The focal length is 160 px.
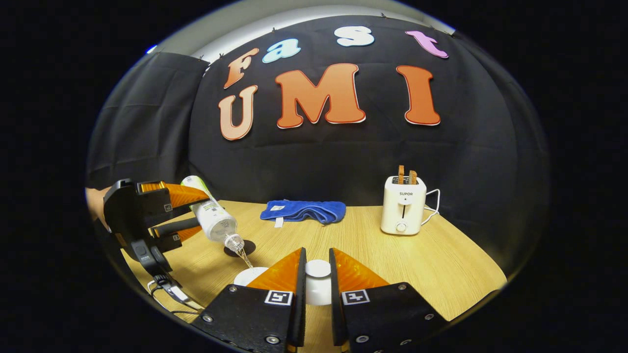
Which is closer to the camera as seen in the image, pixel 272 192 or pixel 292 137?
pixel 292 137

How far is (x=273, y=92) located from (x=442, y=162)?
29.17 inches

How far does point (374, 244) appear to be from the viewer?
0.33 m

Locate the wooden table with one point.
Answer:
(441, 264)

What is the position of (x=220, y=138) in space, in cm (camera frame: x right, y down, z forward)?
(-50.1, -25.0, 68.8)

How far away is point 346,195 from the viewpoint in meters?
0.59

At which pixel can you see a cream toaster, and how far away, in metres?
(403, 206), 0.322 metres

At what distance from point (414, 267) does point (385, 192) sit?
8.79 inches

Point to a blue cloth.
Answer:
[302,211]

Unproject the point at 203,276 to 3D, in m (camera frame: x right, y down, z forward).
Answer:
(-0.241, 0.233, 0.205)

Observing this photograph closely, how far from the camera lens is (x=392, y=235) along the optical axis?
35.6cm

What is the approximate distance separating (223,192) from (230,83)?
71.6 centimetres

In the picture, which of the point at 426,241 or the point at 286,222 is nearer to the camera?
the point at 426,241

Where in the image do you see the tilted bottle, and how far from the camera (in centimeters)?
[216, 220], 16.4 centimeters

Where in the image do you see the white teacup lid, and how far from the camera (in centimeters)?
(318, 271), 10.4 centimeters

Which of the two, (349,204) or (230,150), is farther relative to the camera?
(230,150)

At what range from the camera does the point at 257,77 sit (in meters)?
0.56

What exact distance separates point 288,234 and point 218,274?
0.799 ft

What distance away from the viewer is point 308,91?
508mm

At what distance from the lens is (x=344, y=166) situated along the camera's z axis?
0.56 m

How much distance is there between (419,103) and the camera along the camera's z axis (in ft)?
1.27

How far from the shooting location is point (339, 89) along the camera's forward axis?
0.47 meters
